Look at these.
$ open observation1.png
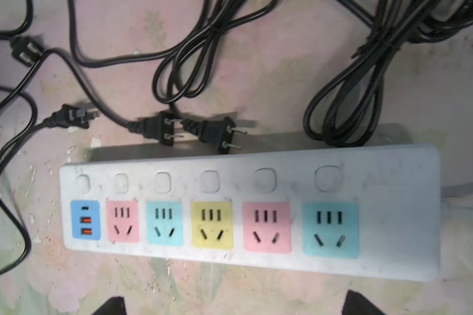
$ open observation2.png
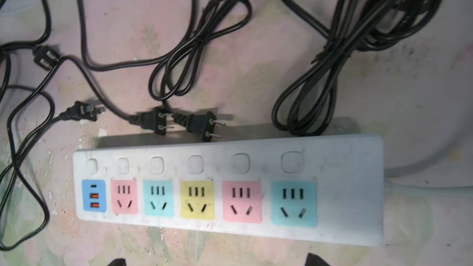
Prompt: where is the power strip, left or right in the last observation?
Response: Right.

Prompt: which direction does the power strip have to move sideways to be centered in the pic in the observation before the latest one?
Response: Left.

